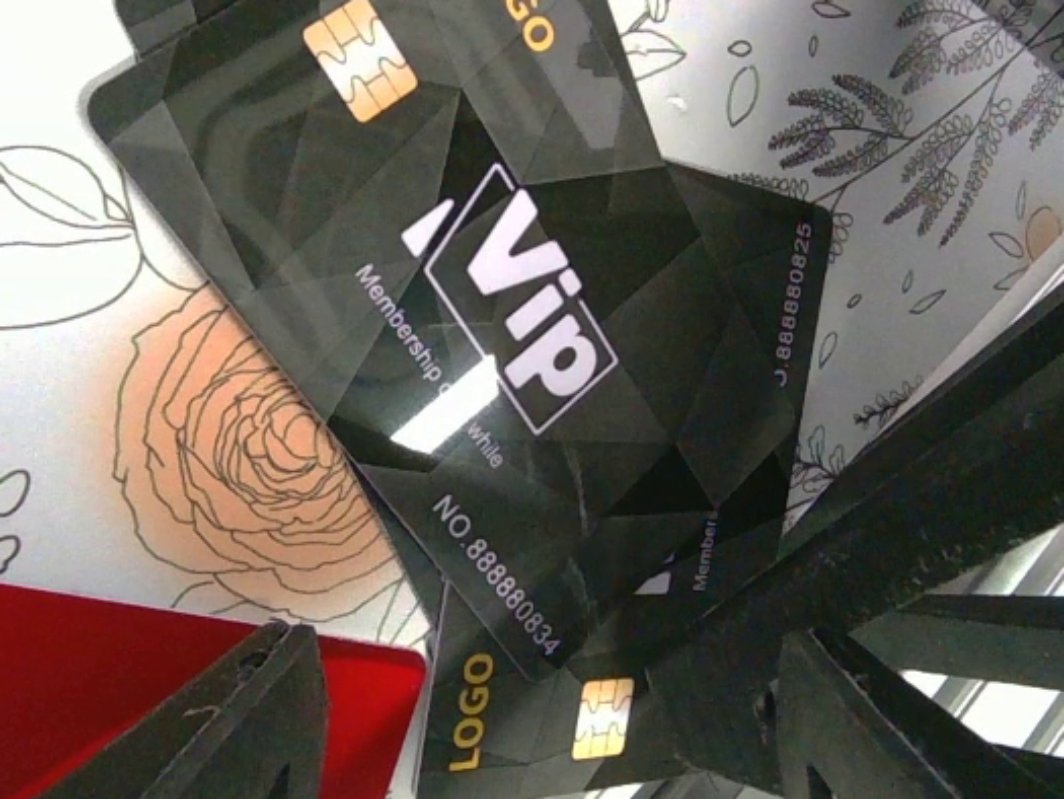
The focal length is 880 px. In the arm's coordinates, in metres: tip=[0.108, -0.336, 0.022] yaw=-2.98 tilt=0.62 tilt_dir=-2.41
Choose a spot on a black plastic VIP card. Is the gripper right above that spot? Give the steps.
Black plastic VIP card: pixel (499, 288)
Going straight down, the gripper lands at: (485, 620)
Offset right in the picture ≈ 0.003 m
Offset up in the picture ≈ 0.041 m
Picture right, in the arm's axes = (cos(yaw), sin(yaw)) = (cos(-2.98), sin(-2.98)) = (-0.987, -0.161)
Picture up, in the arm's axes = (-sin(yaw), cos(yaw)) = (0.161, -0.987)
Move = offset right × picture right + offset up × picture up = 0.003 × (-0.987, -0.161) + 0.041 × (0.161, -0.987) = (0.004, -0.041) m
Target = tip + move = (0.108, -0.336) + (0.004, -0.041) = (0.112, -0.377) m
Distance to move = √(0.004² + (-0.041)²) = 0.041 m
Lined up (within 0.02 m)? 0.041 ≥ 0.02, so no
